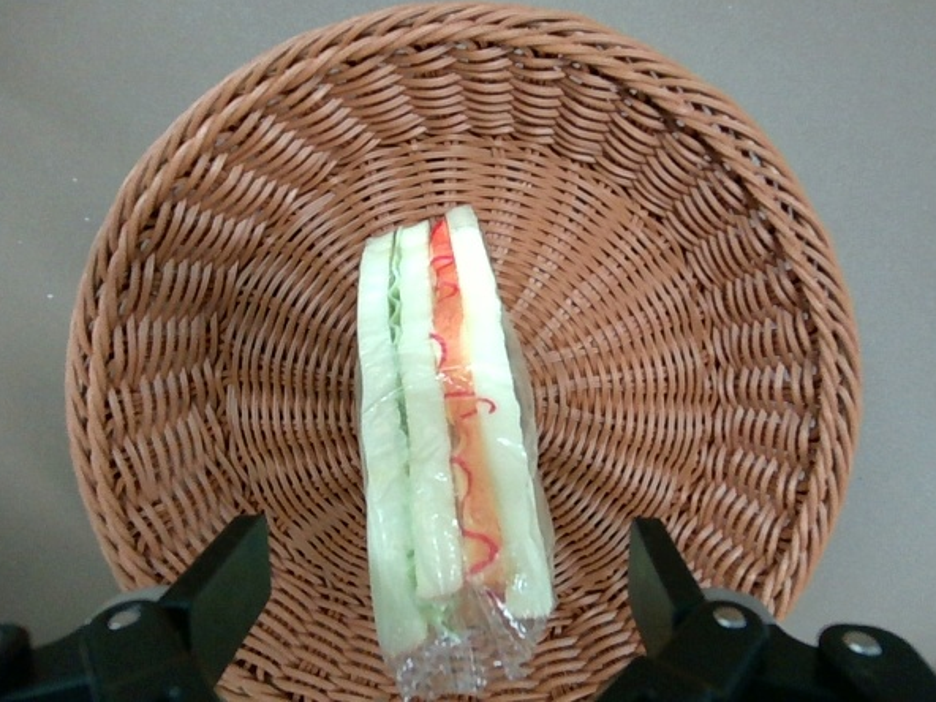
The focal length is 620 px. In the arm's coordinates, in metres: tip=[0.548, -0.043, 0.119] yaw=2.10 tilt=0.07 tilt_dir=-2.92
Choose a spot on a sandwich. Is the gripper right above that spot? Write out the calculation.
Sandwich: at (449, 467)
Going straight down, the gripper lands at: (453, 524)
Offset right in the image: about -0.001 m
Offset up in the image: about 0.012 m
Image right, in the arm's axes = (cos(yaw), sin(yaw)) = (cos(2.10), sin(2.10)) = (-0.505, 0.863)
Image up, in the arm's axes = (-sin(yaw), cos(yaw)) = (-0.863, -0.505)
Move = offset right * image right + offset up * image up = -0.001 * (-0.505, 0.863) + 0.012 * (-0.863, -0.505) = (-0.010, -0.007) m
Goal = tip + move = (0.548, -0.043) + (-0.010, -0.007) = (0.538, -0.050) m
Distance to move = sqrt((-0.010)^2 + (-0.007)^2) = 0.012 m
Lined up (within 0.02 m)? 0.012 < 0.02, so yes
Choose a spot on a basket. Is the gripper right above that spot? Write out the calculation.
Basket: at (181, 293)
Going straight down, the gripper lands at: (453, 524)
Offset right in the image: about -0.111 m
Offset up in the image: about 0.060 m
Image right, in the arm's axes = (cos(yaw), sin(yaw)) = (cos(2.10), sin(2.10)) = (-0.505, 0.863)
Image up, in the arm's axes = (-sin(yaw), cos(yaw)) = (-0.863, -0.505)
Move = offset right * image right + offset up * image up = -0.111 * (-0.505, 0.863) + 0.060 * (-0.863, -0.505) = (0.004, -0.126) m
Goal = tip + move = (0.548, -0.043) + (0.004, -0.126) = (0.552, -0.169) m
Distance to move = sqrt(0.004^2 + (-0.126)^2) = 0.126 m
Lined up (within 0.02 m)? 0.126 >= 0.02, so no
